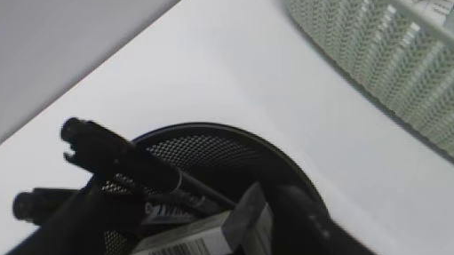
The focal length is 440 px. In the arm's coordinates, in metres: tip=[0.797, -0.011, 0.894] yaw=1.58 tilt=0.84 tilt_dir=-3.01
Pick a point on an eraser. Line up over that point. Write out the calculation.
Eraser: pixel (199, 241)
Going straight down, the gripper lands at: (194, 242)
Gap right in the picture ≈ 0.001 m
Gap up in the picture ≈ 0.000 m
Picture right, in the arm's axes = (cos(yaw), sin(yaw)) = (cos(1.58), sin(1.58)) = (-0.009, 1.000)
Picture up, in the arm's axes = (-sin(yaw), cos(yaw)) = (-1.000, -0.009)
Move = gap right × picture right + gap up × picture up = 0.001 × (-0.009, 1.000) + 0.000 × (-1.000, -0.009) = (0.000, 0.001) m
Target = tip + move = (0.797, -0.011) + (0.000, 0.001) = (0.797, -0.010) m
Length of the move = √(0.000² + 0.001²) = 0.001 m
Lined up before moving (within 0.02 m)? 0.001 < 0.02, so yes
